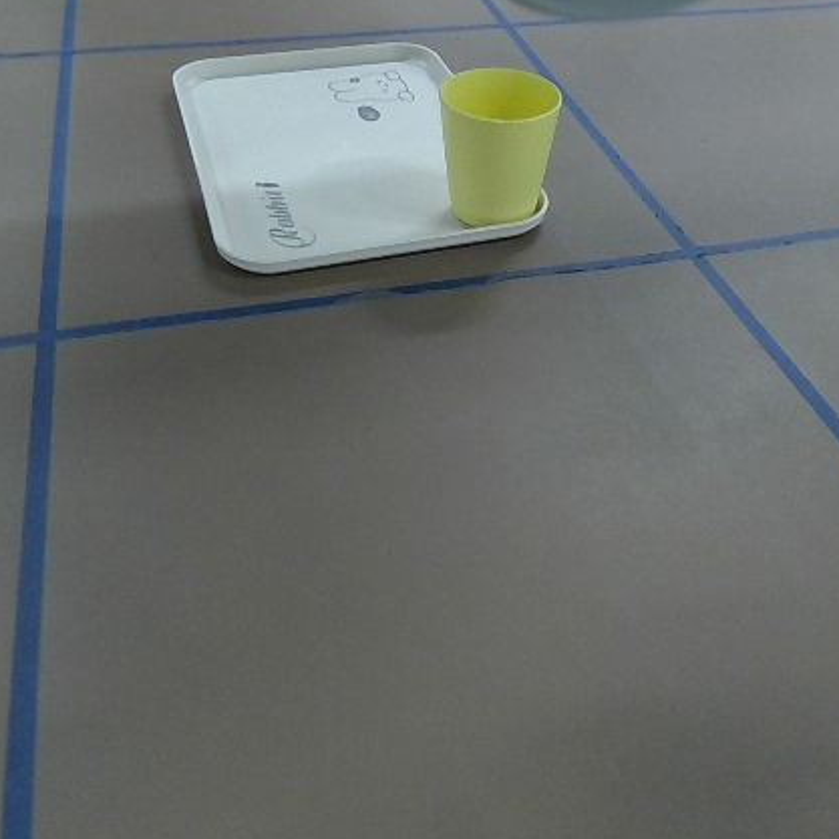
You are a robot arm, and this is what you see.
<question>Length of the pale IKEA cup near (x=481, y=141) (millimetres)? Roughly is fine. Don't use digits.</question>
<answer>One hundred millimetres</answer>
